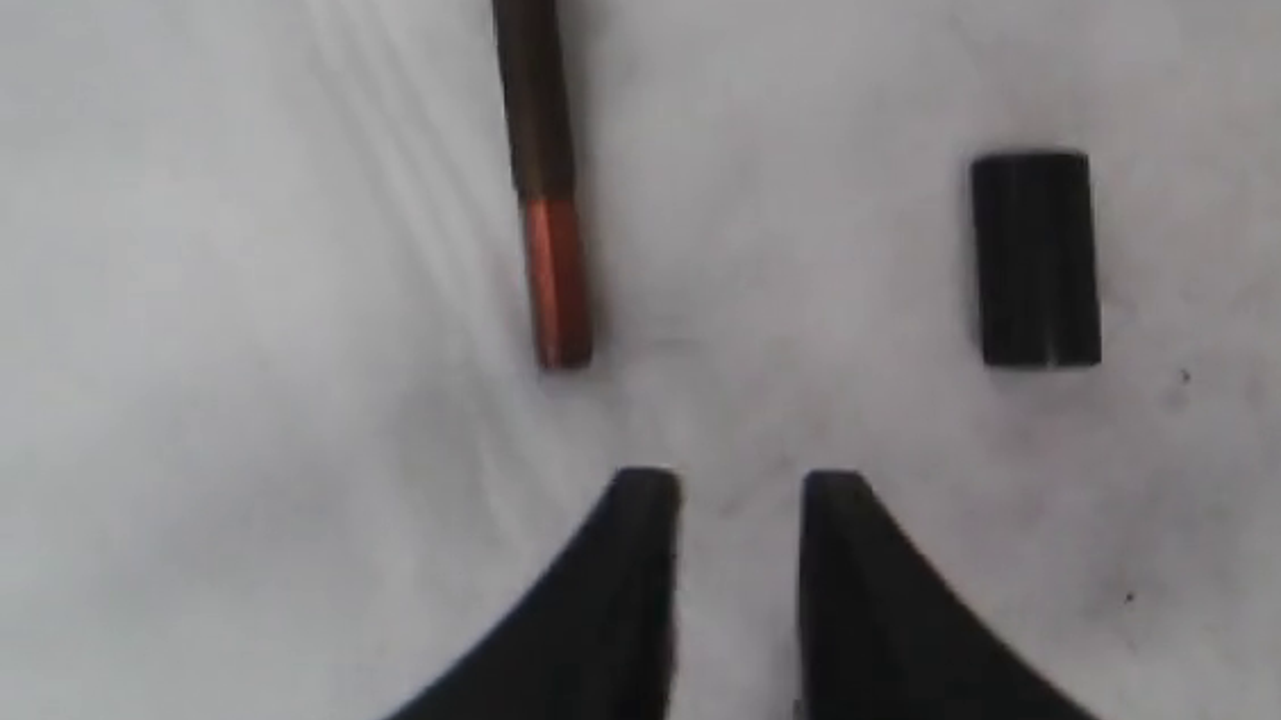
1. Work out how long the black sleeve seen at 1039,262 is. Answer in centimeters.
3.2 centimetres
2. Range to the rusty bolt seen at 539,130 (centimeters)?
16.9 centimetres
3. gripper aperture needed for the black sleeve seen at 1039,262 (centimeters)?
1.7 centimetres
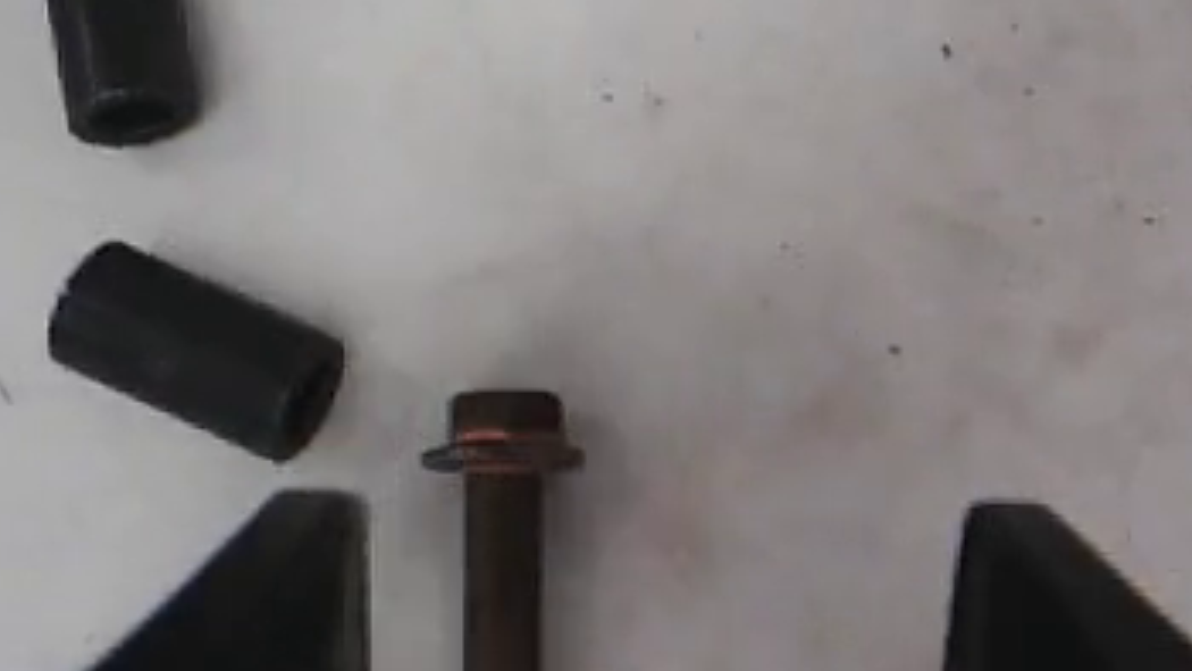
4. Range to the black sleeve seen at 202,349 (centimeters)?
21.2 centimetres
